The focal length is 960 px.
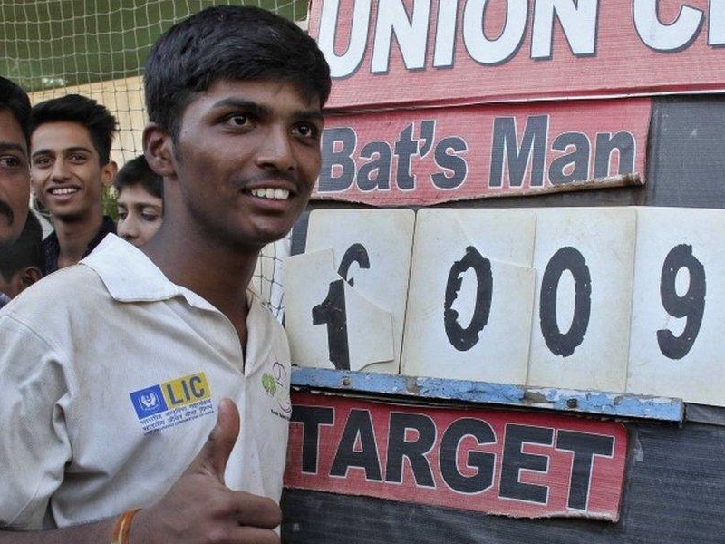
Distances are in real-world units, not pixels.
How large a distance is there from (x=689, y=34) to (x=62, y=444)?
1517mm

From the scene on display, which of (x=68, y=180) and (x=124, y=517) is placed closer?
(x=124, y=517)

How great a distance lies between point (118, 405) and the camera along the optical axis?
5.15ft

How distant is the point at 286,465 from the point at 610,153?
1081 mm

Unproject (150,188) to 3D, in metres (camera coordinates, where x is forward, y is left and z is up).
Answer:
(3.31, 0.73, 0.29)

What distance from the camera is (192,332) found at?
168 cm

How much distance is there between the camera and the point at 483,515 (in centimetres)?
219

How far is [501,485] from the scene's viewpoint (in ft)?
7.12

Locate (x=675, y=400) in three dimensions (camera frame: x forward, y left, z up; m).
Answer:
(1.99, -0.64, -0.26)

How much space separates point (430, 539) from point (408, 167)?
0.89 m

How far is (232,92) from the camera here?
1739mm

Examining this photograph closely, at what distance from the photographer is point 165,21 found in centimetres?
420

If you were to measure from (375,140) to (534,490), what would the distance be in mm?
923

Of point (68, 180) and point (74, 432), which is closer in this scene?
point (74, 432)

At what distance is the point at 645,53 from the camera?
212cm

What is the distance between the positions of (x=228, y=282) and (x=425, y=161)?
73cm

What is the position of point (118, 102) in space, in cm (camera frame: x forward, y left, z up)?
(485, 123, 85)

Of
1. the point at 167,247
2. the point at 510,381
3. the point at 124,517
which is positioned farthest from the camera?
the point at 510,381

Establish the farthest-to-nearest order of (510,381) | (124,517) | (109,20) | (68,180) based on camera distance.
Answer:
(109,20)
(68,180)
(510,381)
(124,517)

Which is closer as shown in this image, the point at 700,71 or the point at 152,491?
the point at 152,491

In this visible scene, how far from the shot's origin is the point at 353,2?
2.45 meters

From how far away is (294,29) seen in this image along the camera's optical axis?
1.86 meters

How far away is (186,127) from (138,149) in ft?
10.9
